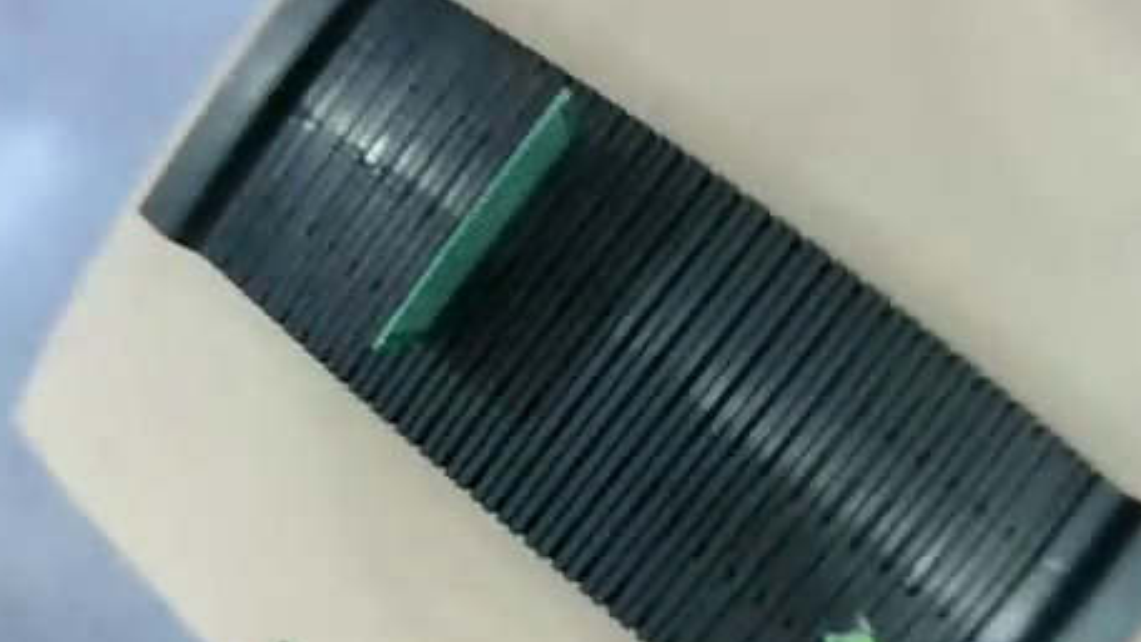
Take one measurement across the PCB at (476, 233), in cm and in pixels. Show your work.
Real span: about 12.4 cm
Edges: (392, 347), (572, 106)
Span in pixels = sqrt((572 - 392)^2 + (347 - 106)^2) = 301 px
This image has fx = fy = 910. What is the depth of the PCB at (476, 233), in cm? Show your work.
Depth = focal length * real span / span in pixels = 910 * 12.4 / 301 = 37.5 cm
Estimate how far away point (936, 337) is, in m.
0.350
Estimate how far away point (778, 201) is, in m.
0.390
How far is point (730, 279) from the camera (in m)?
0.372
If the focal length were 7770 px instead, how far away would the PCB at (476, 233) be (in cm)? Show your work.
Depth = focal length * real span / span in pixels = 7770 * 12.4 / 301 = 320.1 cm
